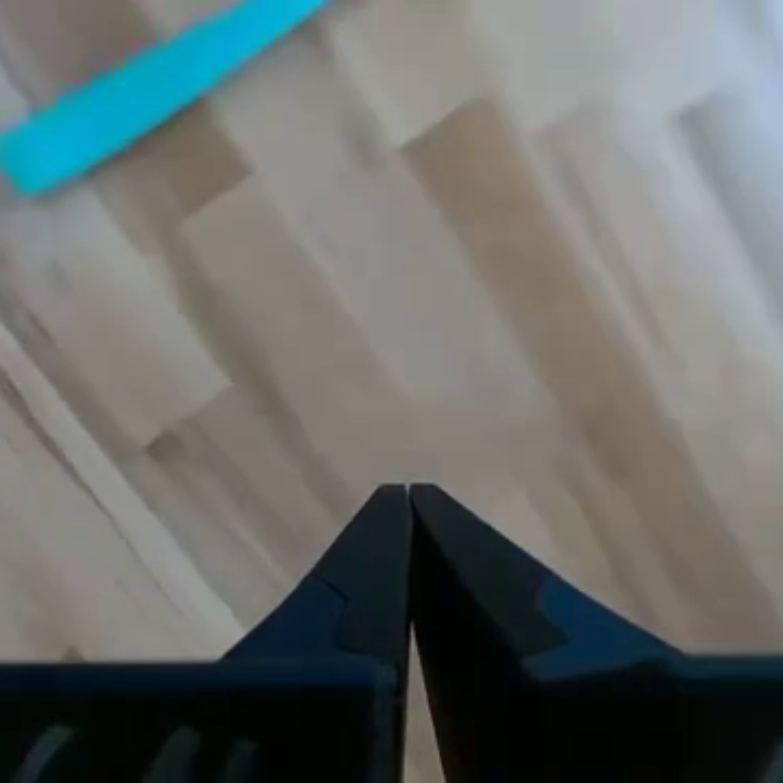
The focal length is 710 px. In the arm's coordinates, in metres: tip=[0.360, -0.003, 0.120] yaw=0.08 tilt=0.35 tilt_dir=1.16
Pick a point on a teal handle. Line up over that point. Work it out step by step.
Teal handle: pixel (109, 112)
Where the gripper would land: (317, 430)
Error right in the image ≈ -0.062 m
Error up in the image ≈ 0.094 m
Image right, in the arm's axes = (cos(yaw), sin(yaw)) = (cos(0.08), sin(0.08)) = (0.997, 0.080)
Image up, in the arm's axes = (-sin(yaw), cos(yaw)) = (-0.080, 0.997)
Move = error right × image right + error up × image up = -0.062 × (0.997, 0.080) + 0.094 × (-0.080, 0.997) = (-0.069, 0.089) m
New position = tip + move = (0.360, -0.003) + (-0.069, 0.089) = (0.291, 0.086) m
Length of the move = √((-0.069)² + 0.089²) = 0.113 m
Already lined up (within 0.02 m)? 0.113 ≥ 0.02, so no
